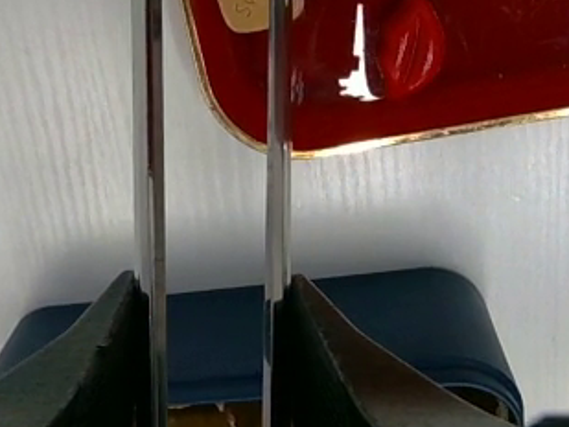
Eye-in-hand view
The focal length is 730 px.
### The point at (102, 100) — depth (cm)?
Roughly 23.7 cm from the viewpoint.

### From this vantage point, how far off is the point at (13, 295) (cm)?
27.3 cm.

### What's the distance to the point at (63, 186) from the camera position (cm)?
About 25.1 cm from the camera.

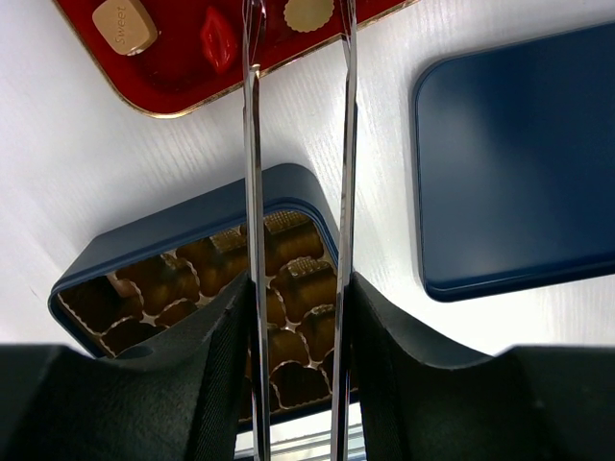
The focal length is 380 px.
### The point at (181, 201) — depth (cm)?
Roughly 26.2 cm from the viewpoint.

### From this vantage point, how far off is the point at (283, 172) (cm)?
23.9 cm.

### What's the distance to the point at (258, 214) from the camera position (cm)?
About 14.3 cm from the camera.

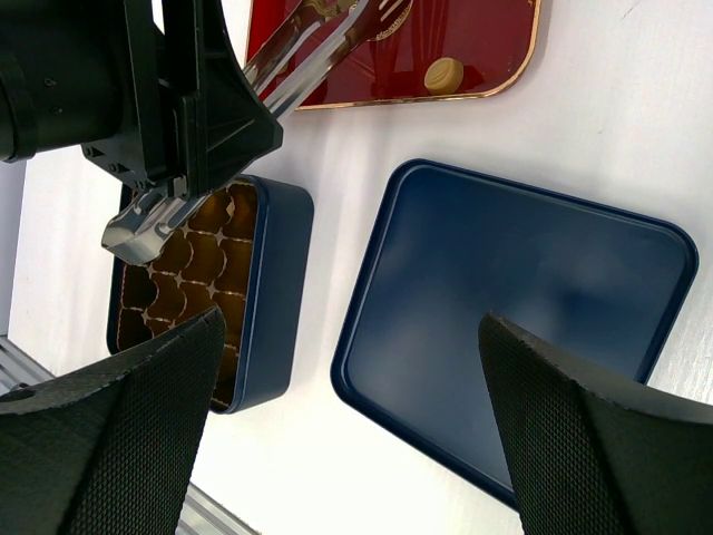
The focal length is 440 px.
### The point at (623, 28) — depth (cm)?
Roughly 24.2 cm from the viewpoint.

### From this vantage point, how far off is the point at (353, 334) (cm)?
33.3 cm.

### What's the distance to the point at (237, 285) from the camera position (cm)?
About 34.0 cm from the camera.

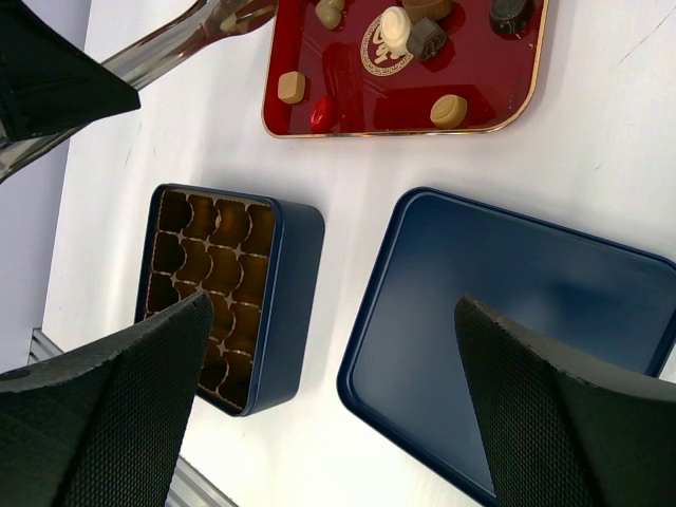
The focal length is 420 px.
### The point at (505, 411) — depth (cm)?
Roughly 10.3 cm from the viewpoint.

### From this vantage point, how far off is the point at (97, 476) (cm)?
7.9 cm.

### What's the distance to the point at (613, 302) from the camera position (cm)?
About 23.9 cm from the camera.

